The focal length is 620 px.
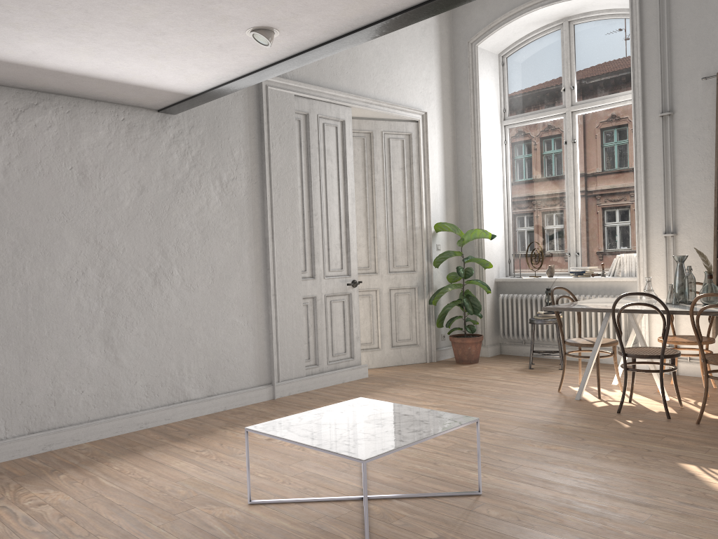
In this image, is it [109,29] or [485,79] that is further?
[485,79]

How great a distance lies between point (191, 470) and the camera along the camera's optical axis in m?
3.74

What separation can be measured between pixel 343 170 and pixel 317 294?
4.36ft

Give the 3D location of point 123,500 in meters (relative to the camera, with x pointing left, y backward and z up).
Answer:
(1.25, -3.30, -1.20)

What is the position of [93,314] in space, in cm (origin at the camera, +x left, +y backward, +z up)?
(193, -452, -28)

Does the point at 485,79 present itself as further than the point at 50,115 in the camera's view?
Yes

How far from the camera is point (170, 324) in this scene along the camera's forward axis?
4.95 meters

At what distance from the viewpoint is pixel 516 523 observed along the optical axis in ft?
9.29

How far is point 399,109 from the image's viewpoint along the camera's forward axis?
6939mm

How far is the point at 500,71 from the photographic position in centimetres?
777

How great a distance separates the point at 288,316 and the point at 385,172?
7.29ft

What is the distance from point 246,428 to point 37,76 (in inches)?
103

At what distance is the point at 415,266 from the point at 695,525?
15.5 ft

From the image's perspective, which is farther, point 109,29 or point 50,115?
point 50,115

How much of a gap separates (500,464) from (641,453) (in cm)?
88

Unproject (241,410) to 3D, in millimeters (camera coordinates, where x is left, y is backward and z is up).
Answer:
(992, -5251, -1142)

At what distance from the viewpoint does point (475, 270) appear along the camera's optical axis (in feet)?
24.8

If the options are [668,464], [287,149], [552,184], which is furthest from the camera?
[552,184]

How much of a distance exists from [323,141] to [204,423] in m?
2.95

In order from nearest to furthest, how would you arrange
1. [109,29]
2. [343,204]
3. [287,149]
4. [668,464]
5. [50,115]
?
[109,29], [668,464], [50,115], [287,149], [343,204]

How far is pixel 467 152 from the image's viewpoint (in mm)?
7613

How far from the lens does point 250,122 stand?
5522 mm

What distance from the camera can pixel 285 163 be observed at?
5794mm
